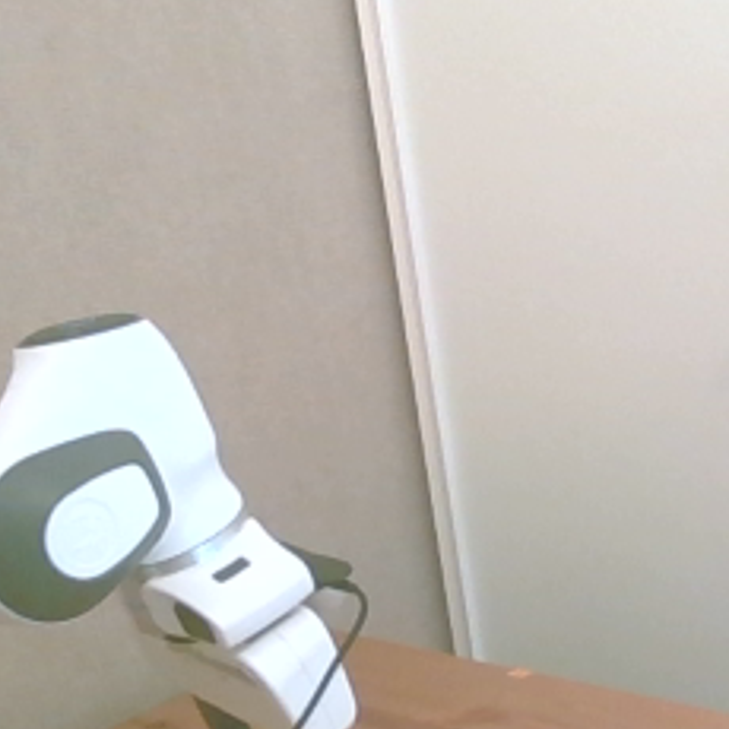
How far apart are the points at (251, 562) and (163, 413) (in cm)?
9.6
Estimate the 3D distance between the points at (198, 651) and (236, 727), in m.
0.08
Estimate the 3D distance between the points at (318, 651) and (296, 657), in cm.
1.4
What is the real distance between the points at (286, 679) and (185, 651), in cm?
12.3
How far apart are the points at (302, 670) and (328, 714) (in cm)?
3.1
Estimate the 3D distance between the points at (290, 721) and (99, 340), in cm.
22.9
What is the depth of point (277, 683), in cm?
68.4
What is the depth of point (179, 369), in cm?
69.6
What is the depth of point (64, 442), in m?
0.63
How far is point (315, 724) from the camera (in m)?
0.70
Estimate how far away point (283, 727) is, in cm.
71.6
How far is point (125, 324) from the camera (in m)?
0.67
